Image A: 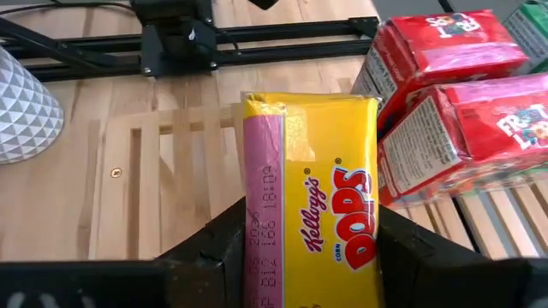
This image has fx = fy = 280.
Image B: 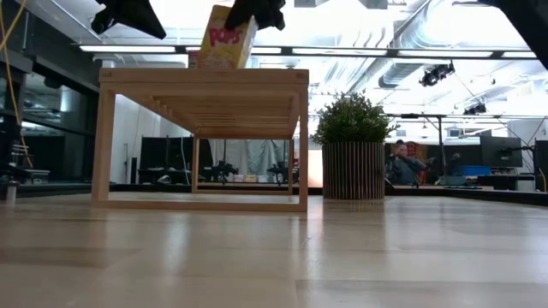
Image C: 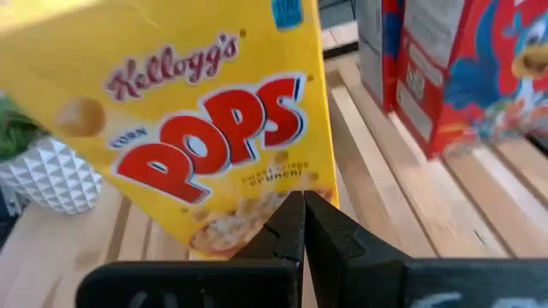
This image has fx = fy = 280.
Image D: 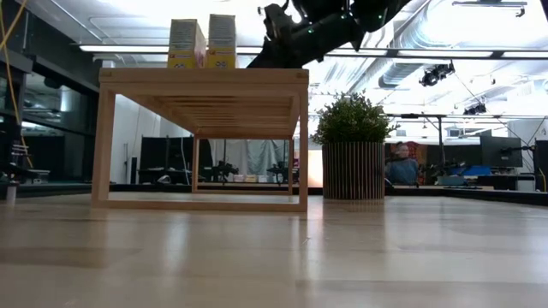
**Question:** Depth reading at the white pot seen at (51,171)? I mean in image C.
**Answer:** About 0.357 m.

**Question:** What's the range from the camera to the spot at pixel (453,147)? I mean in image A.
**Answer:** About 0.127 m.

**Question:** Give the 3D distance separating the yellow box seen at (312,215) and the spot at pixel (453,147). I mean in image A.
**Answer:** About 0.090 m.

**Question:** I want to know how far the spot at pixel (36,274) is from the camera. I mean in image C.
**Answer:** About 0.368 m.

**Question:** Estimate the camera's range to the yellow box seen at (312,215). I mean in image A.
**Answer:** About 0.074 m.

